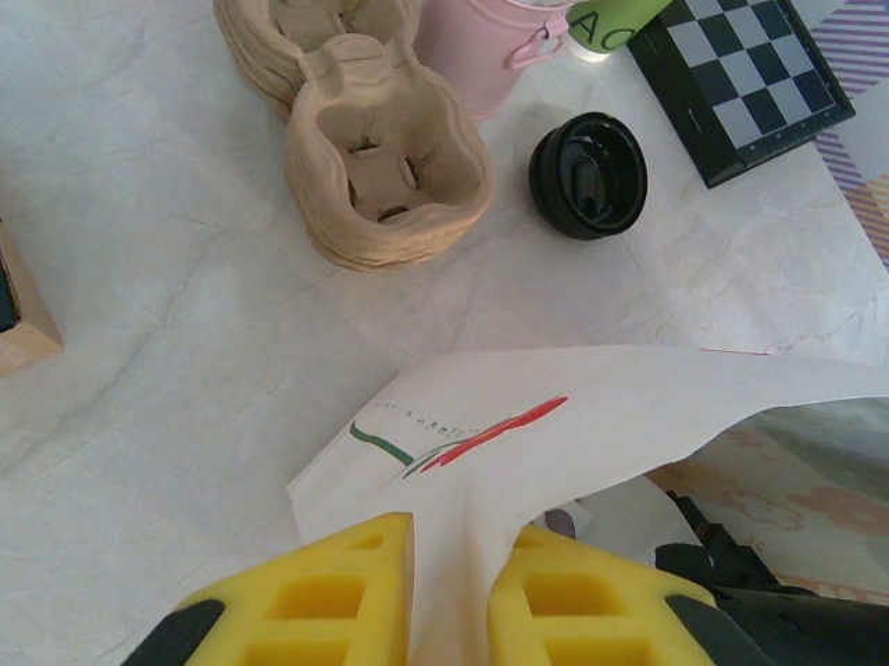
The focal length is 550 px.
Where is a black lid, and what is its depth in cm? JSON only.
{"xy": [588, 176], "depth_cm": 41.5}
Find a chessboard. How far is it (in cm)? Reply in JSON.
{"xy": [736, 70], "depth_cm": 48.4}
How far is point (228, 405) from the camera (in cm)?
31.8
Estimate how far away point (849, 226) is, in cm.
55.1
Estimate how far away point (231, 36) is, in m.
0.308
